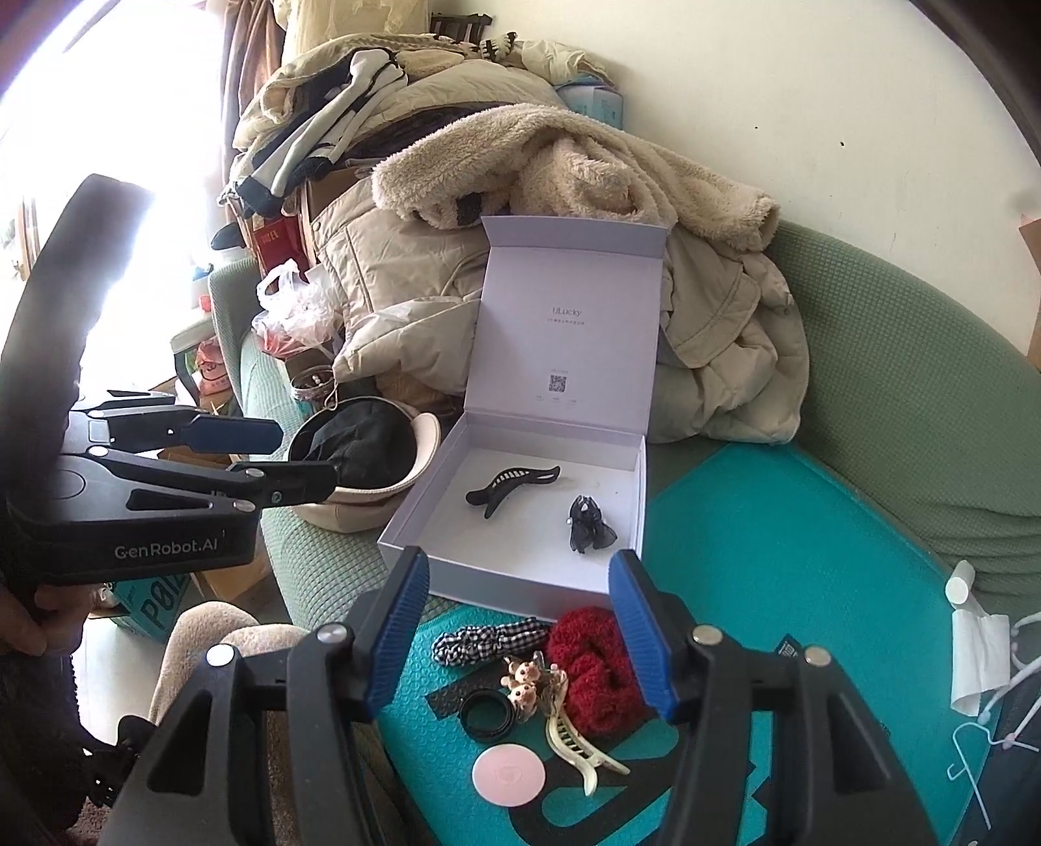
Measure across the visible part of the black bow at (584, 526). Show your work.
Actual size ≈ 5.3 cm
Edge pixels: (571, 506), (599, 549)
Size in pixels = √((599 − 571)² + (549 − 506)²) = 51 px
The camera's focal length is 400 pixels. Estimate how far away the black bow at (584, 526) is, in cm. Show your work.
Depth = focal length × actual size / size in pixels = 400 × 5.3 / 51 = 41.6 cm
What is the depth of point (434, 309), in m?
0.47
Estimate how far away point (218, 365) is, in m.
1.02
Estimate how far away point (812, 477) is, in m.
0.46
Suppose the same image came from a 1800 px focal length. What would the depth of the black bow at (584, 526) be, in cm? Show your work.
Depth = focal length × actual size / size in pixels = 1800 × 5.3 / 51 = 187.1 cm
